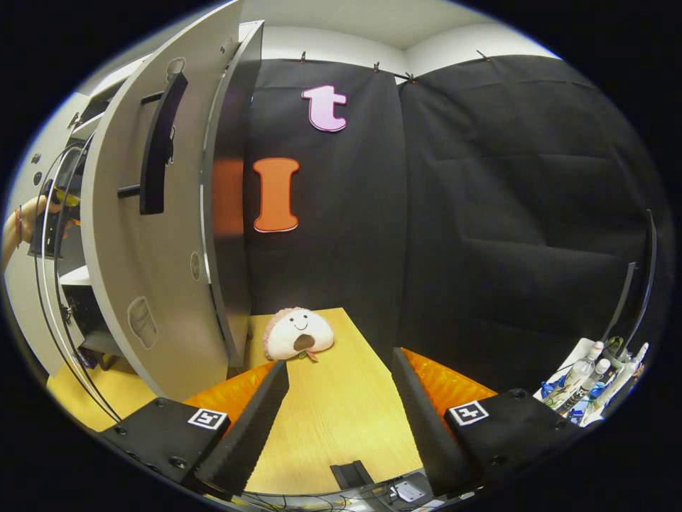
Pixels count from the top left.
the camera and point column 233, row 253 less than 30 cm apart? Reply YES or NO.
NO
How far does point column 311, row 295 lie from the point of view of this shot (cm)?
91.9
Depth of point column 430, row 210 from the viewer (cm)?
89.8
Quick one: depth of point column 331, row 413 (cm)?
37.2
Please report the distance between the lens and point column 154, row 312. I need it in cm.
15.1
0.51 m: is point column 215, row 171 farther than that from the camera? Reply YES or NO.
NO
